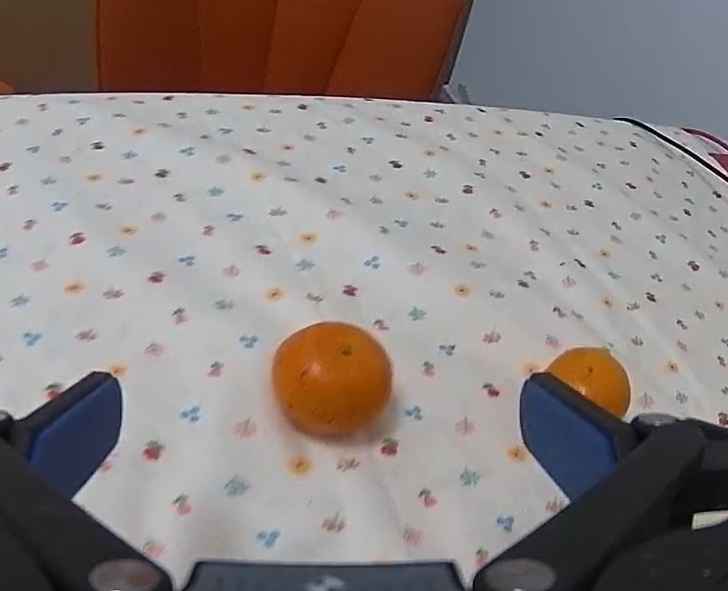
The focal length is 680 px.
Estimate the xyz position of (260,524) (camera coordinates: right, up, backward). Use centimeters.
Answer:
(-3.4, -7.8, -21.9)

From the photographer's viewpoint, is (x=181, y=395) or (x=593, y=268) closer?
(x=181, y=395)

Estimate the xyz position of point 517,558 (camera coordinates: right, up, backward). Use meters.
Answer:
(0.017, -0.029, -0.068)

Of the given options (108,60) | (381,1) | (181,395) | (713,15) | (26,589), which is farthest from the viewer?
(713,15)

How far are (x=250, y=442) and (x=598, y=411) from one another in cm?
15.6

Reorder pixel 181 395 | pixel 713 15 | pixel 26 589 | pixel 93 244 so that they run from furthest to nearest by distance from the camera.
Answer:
pixel 713 15
pixel 93 244
pixel 181 395
pixel 26 589

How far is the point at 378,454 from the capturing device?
0.252m

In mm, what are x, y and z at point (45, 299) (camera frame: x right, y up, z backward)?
(-136, -4, -268)

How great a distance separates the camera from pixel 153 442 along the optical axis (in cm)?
23.3

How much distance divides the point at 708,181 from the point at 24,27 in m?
1.576

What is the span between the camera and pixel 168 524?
0.211 metres

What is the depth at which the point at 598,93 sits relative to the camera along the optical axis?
1389 millimetres

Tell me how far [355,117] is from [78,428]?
1.168 feet

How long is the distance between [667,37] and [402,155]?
3.368 feet

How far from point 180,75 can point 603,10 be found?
0.980 meters

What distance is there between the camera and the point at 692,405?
0.304 m

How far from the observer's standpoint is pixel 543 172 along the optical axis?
1.434 feet

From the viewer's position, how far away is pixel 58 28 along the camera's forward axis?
1.462 meters

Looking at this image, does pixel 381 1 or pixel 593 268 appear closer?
pixel 593 268

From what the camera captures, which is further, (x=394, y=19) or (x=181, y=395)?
(x=394, y=19)

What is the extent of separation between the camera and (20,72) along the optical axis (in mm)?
1505

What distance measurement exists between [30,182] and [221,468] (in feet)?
0.639

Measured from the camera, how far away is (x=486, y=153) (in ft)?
1.450
